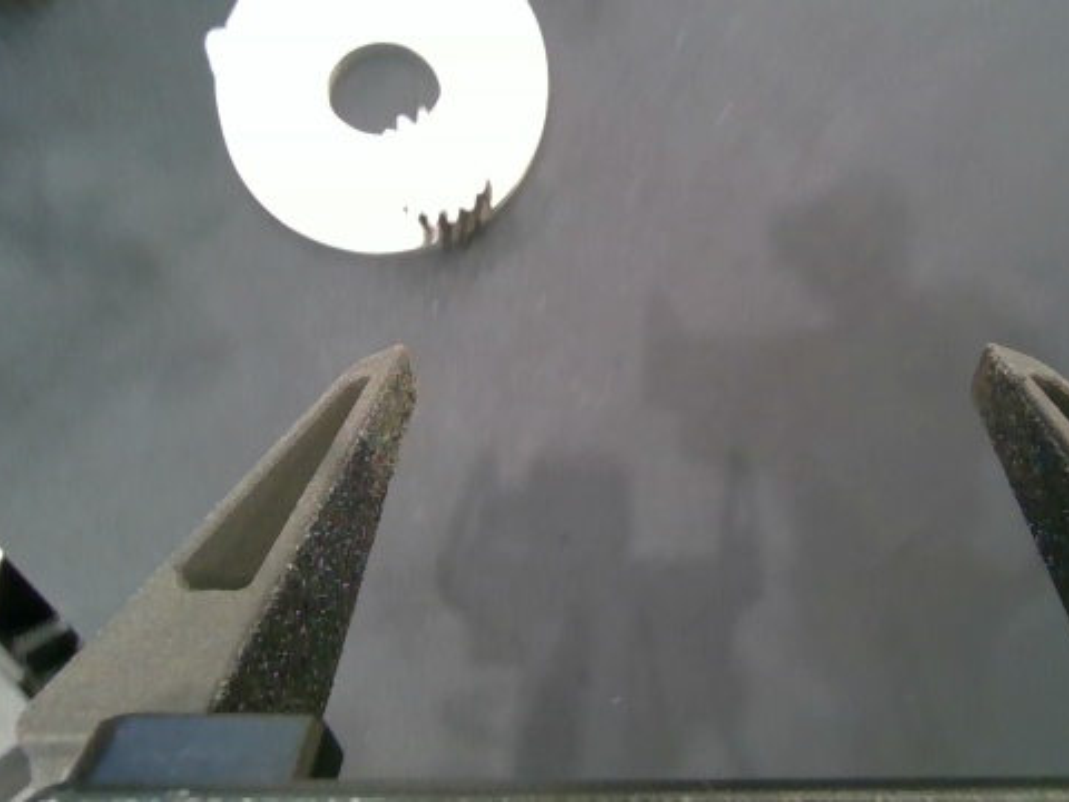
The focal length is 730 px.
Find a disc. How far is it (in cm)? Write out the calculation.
Position in the image: (381, 90)
Edges: (221, 126), (544, 126)
Size in pixels = 544 - 221 = 323 px
Physical size ~ 13.7 cm
Depth = focal length * physical size / size in pixels = 730 * 13.7 / 323 = 31.0 cm
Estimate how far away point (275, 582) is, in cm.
7.7
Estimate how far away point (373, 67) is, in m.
0.317
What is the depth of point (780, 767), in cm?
30.0
